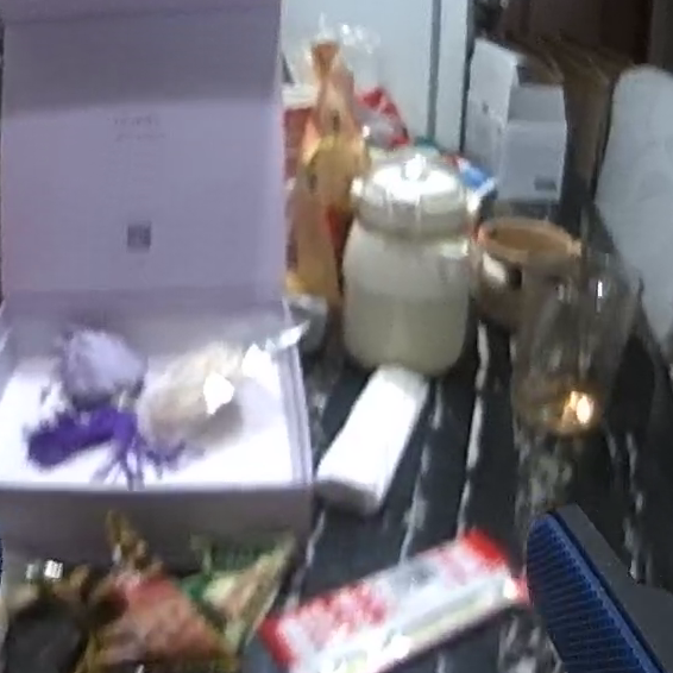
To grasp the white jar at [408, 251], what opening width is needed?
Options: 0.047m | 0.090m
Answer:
0.090m
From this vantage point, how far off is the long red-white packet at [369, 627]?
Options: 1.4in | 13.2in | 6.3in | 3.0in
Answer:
13.2in
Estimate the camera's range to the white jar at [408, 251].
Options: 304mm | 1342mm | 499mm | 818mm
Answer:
499mm
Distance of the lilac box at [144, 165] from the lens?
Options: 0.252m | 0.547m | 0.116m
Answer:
0.547m
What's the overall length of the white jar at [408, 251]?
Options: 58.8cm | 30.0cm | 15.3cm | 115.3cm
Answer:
15.3cm
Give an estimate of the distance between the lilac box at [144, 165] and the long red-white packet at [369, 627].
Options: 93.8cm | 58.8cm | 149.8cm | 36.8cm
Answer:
36.8cm
